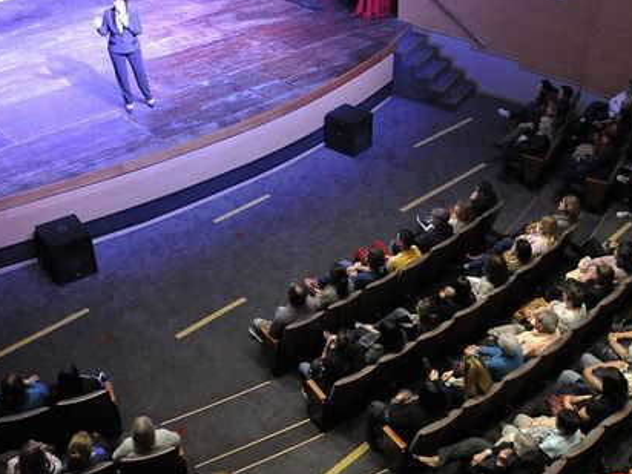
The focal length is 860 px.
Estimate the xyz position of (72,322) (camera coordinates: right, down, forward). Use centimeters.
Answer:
(-195, 69, 734)

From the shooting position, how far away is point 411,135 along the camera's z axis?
395 inches

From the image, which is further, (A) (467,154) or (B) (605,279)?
(A) (467,154)

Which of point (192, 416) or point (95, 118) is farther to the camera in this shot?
point (95, 118)

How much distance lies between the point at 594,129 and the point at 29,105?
19.0 ft

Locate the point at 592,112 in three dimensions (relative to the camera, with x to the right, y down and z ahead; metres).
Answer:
(3.11, -1.40, 9.42)

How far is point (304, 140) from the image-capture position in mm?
9542

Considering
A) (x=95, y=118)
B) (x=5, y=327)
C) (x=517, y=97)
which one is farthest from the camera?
(x=517, y=97)

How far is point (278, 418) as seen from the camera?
6.37 meters

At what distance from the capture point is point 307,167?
30.9ft

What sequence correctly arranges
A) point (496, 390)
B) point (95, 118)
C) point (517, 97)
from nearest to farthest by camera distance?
point (496, 390) → point (95, 118) → point (517, 97)

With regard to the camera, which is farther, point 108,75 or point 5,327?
point 108,75

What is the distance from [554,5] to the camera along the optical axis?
1001 cm

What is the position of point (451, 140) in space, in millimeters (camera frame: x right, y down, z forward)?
(1579, -1128, 9941)

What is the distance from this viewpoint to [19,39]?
10185 mm

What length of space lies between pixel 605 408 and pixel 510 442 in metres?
0.66

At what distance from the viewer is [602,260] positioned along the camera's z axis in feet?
22.3

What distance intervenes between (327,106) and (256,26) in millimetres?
1821

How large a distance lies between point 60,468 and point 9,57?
5.74 meters

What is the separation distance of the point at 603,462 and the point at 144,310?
155 inches

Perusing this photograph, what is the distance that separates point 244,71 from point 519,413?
5301 mm

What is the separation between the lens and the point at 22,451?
526 centimetres

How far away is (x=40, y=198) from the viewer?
7722mm
